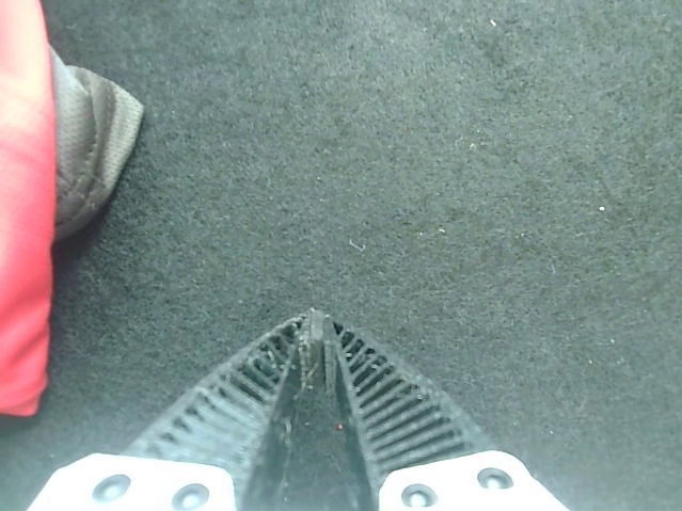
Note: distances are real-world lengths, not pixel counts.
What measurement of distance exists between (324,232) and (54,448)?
4.43 inches

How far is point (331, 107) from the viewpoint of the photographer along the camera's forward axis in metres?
0.15

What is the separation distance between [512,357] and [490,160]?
0.198ft

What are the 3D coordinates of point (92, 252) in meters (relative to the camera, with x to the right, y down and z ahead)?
(-0.082, -0.001, 0.159)

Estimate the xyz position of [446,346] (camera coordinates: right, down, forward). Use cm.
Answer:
(3.2, 2.8, 14.8)

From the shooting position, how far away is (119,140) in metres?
0.16

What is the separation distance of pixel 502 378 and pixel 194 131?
123 mm

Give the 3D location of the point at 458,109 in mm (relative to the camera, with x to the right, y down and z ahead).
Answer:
(36, -45, 150)

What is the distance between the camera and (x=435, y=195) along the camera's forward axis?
0.494 feet

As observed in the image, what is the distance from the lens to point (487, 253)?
0.15 meters

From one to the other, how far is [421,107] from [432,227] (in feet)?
0.12

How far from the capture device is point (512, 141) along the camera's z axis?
14.9 cm

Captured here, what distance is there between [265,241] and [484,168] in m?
0.07

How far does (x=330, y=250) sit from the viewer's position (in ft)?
0.50

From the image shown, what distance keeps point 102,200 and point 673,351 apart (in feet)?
0.61

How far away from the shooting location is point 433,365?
14.9cm

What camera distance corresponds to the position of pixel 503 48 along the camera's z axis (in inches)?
6.00

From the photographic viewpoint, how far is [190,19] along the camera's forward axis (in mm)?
156
